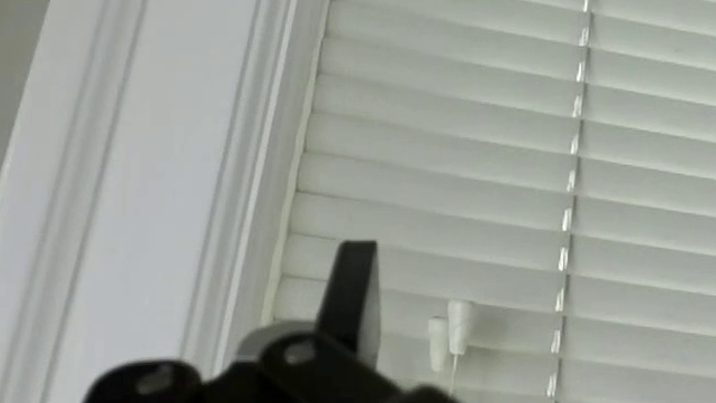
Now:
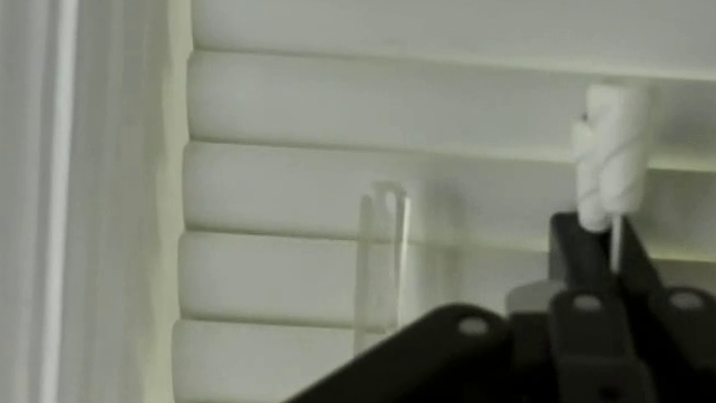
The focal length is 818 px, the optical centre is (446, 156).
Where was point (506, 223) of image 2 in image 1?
[424, 372]
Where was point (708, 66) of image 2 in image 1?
[521, 302]
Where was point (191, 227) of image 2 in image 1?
hidden
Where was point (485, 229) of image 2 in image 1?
[414, 374]
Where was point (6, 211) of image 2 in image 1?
[201, 345]
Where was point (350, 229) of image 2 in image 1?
hidden
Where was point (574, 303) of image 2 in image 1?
on the gripper
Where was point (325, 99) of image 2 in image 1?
hidden
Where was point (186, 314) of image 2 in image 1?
out of view
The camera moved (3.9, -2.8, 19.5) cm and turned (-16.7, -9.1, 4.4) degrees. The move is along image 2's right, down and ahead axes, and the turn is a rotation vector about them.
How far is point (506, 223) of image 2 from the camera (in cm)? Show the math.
Same point in image 1: (424, 372)
Lens distortion: small
Corrected for the turn = (424, 372) rotated by (16.7, 9.1, -4.4) degrees = (561, 125)
Parallax in y = 125 - 223 = -98 px
Pixels from centre = 125 - 156 = -31 px
Depth = (focal length * move down - pixels from centre * move ahead) / parallax = (818 * (-2.8) - (-31) * 19.5) / (-98) = (-2290.4 - (-604.5)) / (-98) = -1685.9 / (-98) = 17.2 cm
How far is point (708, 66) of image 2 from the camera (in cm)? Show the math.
Same point in image 1: (521, 302)
Lens distortion: small
Corrected for the turn = (521, 302) rotated by (16.7, 9.1, -4.4) degrees = (657, 51)
Parallax in x = 657 - 708 = -51 px
Pixels from centre = 657 - 446 = 211 px
Depth = (focal length * move right - pixels from centre * move ahead) / parallax = (818 * 3.9 - 211 * 19.5) / (-51) = (3190.2 - 4114.5) / (-51) = -924.3 / (-51) = 18.1 cm
